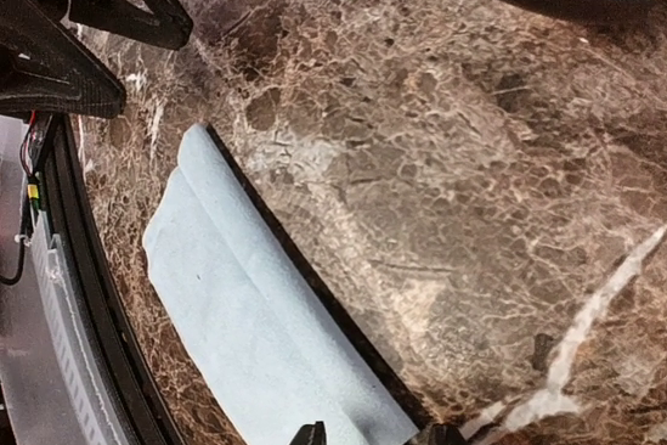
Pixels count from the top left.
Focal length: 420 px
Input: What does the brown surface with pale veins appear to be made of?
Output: Marble, or a marble-look material
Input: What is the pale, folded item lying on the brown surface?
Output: It is a folded cloth.
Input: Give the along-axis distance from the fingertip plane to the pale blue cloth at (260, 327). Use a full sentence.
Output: The along-axis distance from the fingertips to the pale blue cloth at (260, 327) works out to 40 mm.
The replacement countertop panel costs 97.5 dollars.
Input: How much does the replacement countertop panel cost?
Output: 97.5 dollars
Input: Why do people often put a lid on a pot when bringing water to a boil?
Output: A lid traps heat and steam, so the water boils faster.
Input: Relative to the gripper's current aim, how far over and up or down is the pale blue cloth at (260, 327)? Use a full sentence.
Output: The gripper is lined up with the pale blue cloth at (260, 327) once it moves 38 mm to the left and 4 mm up.
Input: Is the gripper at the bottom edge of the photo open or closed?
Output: The gripper is open, with a gap between its two dark fingertips.
